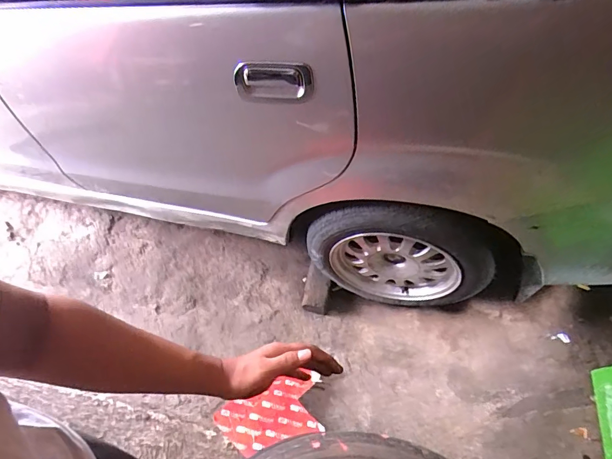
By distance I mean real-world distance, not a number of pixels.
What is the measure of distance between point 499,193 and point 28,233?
180.6cm

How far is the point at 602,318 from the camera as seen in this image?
1.458 meters

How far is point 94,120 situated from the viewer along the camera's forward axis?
1.329 m

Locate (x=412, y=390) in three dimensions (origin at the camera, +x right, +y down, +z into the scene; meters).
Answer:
(0.340, 0.523, 1.351)

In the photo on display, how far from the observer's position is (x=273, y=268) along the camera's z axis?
1646 mm

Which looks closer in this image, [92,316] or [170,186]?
[92,316]

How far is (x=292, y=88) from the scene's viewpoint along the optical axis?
860 millimetres

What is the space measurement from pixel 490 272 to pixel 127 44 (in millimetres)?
1204

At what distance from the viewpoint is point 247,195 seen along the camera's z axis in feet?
4.139

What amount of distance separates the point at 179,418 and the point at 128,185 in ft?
2.547

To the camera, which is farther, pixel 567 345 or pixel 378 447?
pixel 567 345

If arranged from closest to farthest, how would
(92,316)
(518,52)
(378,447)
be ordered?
1. (92,316)
2. (378,447)
3. (518,52)

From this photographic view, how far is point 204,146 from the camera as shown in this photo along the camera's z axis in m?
1.369

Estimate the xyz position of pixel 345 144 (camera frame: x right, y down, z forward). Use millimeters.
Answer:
(92, -203, 984)

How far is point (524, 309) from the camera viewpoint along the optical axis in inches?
58.22

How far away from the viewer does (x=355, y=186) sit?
105.6cm

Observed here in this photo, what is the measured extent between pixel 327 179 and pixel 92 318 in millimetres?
748

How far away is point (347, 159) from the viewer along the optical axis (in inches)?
39.50

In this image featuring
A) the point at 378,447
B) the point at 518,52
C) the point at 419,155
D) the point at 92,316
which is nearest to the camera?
the point at 92,316

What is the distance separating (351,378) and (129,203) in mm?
1015

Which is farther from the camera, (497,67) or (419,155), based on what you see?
(419,155)

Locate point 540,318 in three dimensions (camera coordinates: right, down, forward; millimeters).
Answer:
(796, 304, 1463)

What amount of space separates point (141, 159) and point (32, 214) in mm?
725
